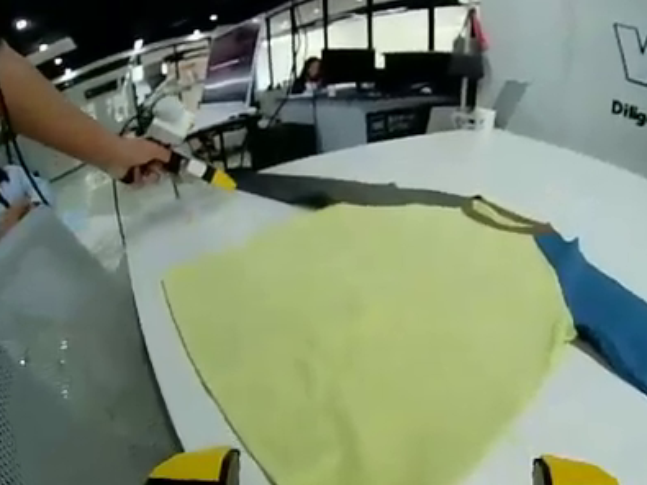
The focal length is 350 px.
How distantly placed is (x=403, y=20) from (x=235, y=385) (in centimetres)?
451.1

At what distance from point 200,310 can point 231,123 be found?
0.57 m

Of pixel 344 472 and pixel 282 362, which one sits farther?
pixel 282 362

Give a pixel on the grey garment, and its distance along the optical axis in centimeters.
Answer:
(323, 190), 57.3 centimeters

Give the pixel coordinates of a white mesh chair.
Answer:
(12, 430)

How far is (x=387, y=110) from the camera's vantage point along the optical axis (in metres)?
2.31

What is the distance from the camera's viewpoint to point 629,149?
1710 millimetres

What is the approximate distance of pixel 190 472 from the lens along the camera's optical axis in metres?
0.08

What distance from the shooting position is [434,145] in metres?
0.85

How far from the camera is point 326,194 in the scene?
0.56 metres

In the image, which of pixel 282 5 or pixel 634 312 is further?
pixel 282 5

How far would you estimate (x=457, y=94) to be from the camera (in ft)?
8.21

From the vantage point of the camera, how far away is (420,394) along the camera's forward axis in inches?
8.22

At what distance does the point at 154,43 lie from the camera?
188.02 inches

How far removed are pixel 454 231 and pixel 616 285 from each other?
208 mm

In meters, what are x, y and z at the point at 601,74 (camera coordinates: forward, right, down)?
(1.692, 1.900, -1.349)

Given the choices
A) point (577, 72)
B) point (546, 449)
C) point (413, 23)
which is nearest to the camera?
point (546, 449)

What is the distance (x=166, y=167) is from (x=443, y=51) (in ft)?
11.48

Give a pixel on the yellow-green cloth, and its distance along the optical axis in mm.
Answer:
(372, 348), 252 mm

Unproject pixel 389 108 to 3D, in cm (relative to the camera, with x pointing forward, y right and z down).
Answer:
(230.3, 43.0, -95.8)
